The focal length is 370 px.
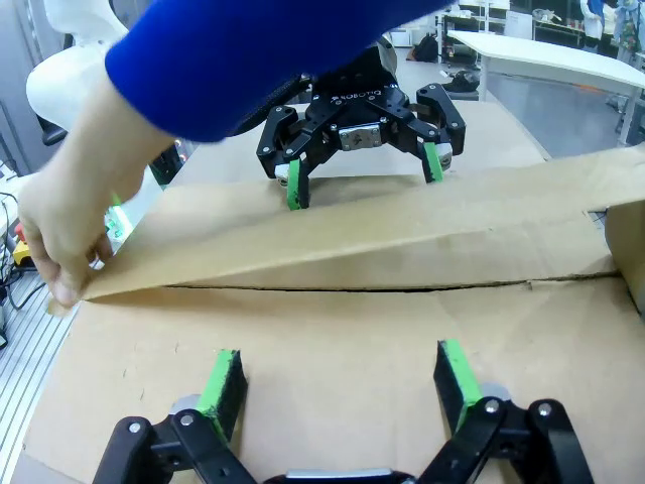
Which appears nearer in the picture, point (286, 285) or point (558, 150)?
point (286, 285)

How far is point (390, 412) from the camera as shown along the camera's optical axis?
0.24 metres

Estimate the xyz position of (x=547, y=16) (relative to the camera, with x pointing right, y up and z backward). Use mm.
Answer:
(3680, 3865, -4273)

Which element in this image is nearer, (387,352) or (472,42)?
(387,352)

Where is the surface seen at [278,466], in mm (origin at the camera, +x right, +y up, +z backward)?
(-30, -144, -215)

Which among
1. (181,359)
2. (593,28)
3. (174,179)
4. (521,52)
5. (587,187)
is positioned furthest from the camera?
(593,28)

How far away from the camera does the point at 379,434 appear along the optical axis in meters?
0.23

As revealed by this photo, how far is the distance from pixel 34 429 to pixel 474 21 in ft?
17.71

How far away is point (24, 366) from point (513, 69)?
168.4cm

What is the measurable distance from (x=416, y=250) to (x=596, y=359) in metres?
0.20

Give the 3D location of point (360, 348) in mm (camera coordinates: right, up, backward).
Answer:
(29, -77, -284)

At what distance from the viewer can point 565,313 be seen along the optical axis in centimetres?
27.9

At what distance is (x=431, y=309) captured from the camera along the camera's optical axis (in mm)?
303

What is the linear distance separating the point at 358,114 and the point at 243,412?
11.69 inches

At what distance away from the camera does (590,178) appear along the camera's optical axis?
24.4 cm

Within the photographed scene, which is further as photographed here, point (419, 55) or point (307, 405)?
point (419, 55)

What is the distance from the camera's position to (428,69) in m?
3.73

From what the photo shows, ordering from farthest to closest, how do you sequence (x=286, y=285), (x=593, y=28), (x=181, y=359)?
(x=593, y=28), (x=286, y=285), (x=181, y=359)

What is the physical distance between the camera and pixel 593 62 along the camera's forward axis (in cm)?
119.8

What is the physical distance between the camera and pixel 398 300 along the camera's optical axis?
314mm

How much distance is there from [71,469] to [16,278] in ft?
2.10

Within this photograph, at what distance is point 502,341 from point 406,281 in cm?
10.3

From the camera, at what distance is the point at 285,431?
235 millimetres
